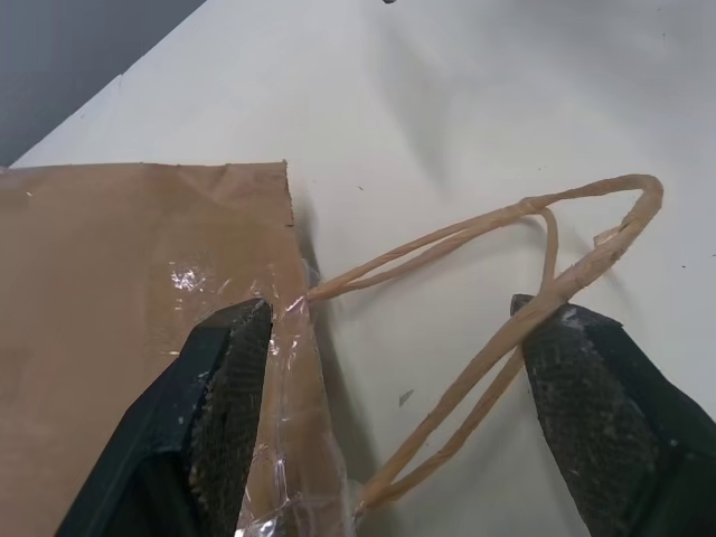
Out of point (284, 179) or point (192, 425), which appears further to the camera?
point (284, 179)

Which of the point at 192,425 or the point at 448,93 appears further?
the point at 448,93

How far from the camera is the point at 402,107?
208mm

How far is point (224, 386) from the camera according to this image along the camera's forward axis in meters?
0.070

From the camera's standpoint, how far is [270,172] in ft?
0.574

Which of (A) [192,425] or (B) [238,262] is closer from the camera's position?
(A) [192,425]

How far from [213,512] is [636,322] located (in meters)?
0.104

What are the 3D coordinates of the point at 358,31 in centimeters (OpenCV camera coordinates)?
(0.0, -14.7, 26.6)

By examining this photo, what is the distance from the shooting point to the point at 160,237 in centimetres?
15.0

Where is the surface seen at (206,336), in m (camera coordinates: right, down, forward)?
(-0.027, 0.011, 0.078)

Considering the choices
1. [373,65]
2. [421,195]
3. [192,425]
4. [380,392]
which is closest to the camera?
[192,425]

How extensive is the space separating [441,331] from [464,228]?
3.8cm

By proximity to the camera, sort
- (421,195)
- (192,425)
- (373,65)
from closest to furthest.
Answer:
1. (192,425)
2. (421,195)
3. (373,65)

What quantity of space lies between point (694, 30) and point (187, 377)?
19.1 cm

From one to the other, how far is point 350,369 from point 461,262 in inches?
2.00

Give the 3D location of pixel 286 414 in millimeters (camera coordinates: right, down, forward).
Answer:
(-19, 38, 117)

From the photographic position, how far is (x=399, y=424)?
0.126m

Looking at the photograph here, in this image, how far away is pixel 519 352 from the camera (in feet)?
0.388

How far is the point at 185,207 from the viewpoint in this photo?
156 mm

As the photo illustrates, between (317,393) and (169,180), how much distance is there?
0.094m

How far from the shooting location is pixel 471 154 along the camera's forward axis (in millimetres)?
169

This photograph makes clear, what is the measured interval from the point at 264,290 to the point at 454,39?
158mm

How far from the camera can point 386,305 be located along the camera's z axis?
151 mm
